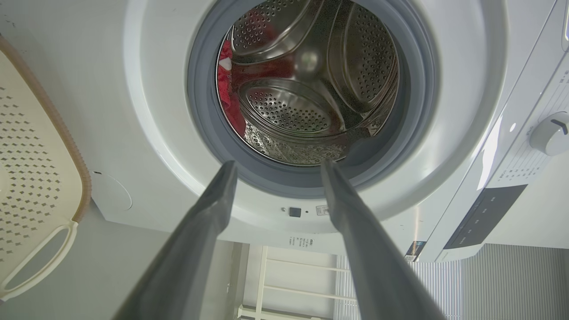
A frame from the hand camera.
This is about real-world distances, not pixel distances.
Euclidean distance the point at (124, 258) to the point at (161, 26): 64 cm
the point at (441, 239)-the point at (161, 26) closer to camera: The point at (161, 26)
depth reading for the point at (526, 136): 28 cm
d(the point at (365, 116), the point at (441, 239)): 40 cm
